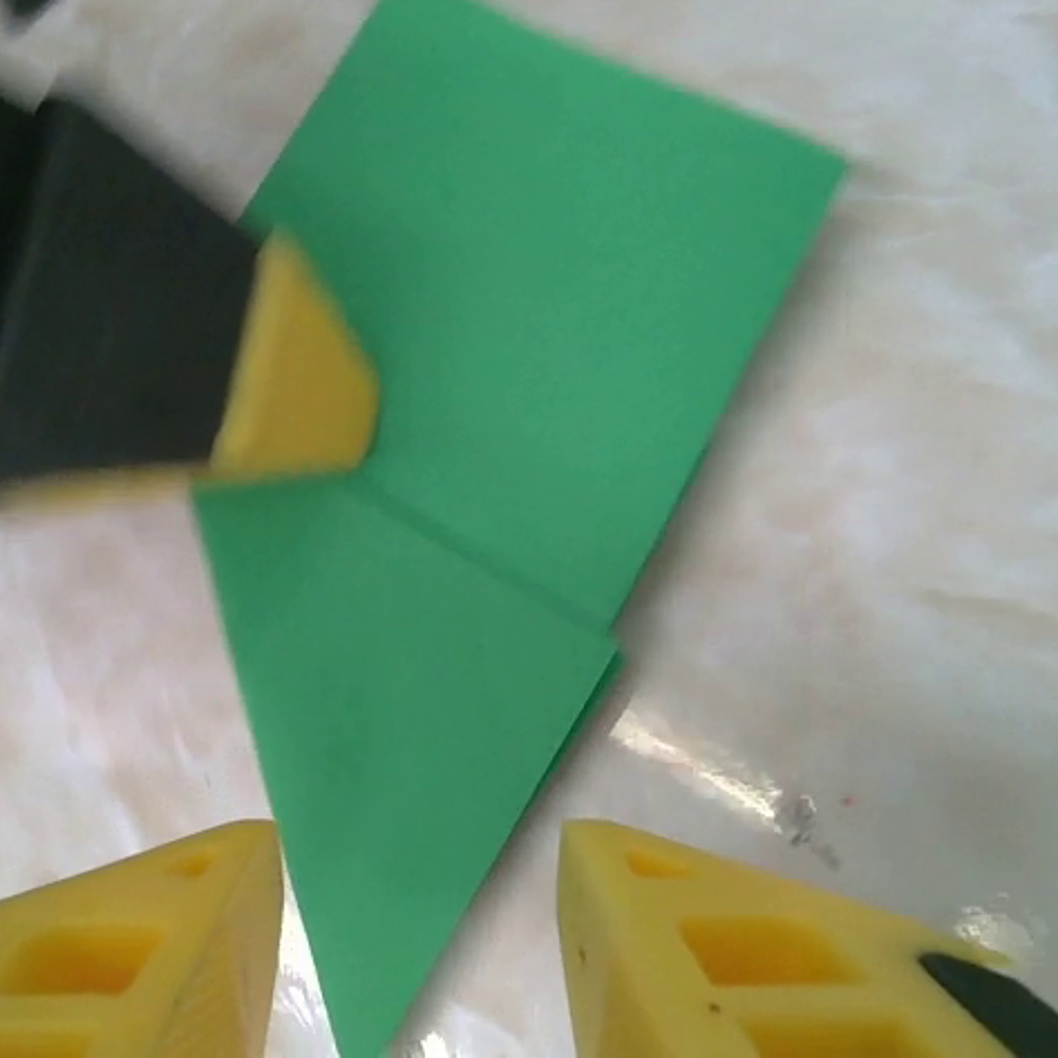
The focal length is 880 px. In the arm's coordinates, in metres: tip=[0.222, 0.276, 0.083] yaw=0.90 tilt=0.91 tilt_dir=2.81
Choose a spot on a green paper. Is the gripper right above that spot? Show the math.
Green paper: pixel (558, 242)
Going straight down, the gripper lands at: (581, 873)
Error right in the image ≈ 0.013 m (as if seen from straight overhead; perspective puts the point's pixel left of the landing spot)
Error up in the image ≈ 0.105 m
Image right, in the arm's axes = (cos(yaw), sin(yaw)) = (cos(0.90), sin(0.90)) = (0.622, 0.783)
Image up, in the arm's axes = (-sin(yaw), cos(yaw)) = (-0.783, 0.622)
Move = error right · image right + error up · image up = 0.013 · (0.622, 0.783) + 0.105 · (-0.783, 0.622) = (-0.074, 0.075) m
New position = tip + move = (0.222, 0.276) + (-0.074, 0.075) = (0.148, 0.351) m
Distance to move = √((-0.074)² + 0.075²) = 0.105 m
Lined up (within 0.02 m)? 0.105 ≥ 0.02, so no
